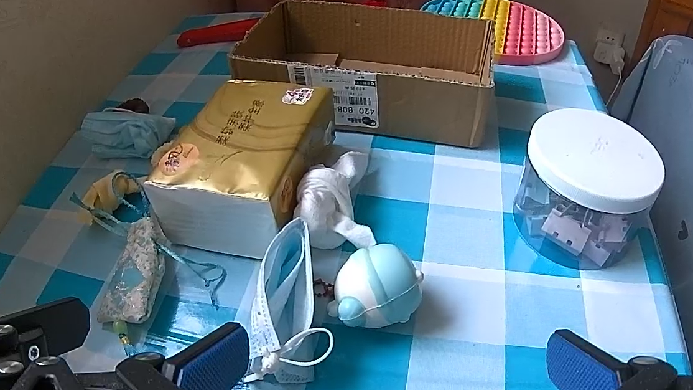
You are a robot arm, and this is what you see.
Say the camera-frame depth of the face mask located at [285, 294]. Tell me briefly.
The face mask located at [285, 294] sits about 24 cm away.
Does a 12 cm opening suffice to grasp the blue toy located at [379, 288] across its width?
yep
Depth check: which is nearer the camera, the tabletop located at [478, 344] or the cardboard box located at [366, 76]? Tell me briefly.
Closer: the tabletop
